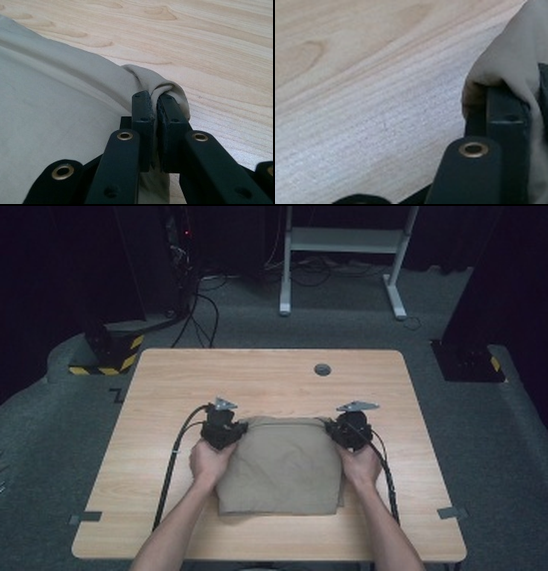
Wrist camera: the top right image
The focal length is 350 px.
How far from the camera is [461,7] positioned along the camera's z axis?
16.7cm

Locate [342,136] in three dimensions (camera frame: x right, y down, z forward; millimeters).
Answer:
(-25, 13, 145)

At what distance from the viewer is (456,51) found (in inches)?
6.20

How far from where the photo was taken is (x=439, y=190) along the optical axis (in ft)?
0.204

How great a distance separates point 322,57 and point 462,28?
0.203 ft

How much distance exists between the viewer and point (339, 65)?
0.158 metres

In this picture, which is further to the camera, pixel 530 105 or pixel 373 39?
pixel 373 39

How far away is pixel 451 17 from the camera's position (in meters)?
0.165

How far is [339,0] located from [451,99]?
0.072 meters

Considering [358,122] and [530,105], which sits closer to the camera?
[530,105]

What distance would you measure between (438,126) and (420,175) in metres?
0.020

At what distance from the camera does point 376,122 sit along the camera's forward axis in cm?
14.6

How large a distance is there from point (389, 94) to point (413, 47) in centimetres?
2.5

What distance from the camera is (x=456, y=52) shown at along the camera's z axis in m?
0.157

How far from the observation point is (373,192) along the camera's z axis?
5.34 inches

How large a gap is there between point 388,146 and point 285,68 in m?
0.055

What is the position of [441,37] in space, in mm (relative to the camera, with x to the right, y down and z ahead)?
(14, -29, 161)

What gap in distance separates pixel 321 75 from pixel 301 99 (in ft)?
0.040

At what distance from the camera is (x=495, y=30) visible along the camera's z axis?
6.34 inches

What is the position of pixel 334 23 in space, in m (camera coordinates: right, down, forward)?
(-0.033, -0.035, 0.167)

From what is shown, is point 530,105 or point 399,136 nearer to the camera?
point 530,105
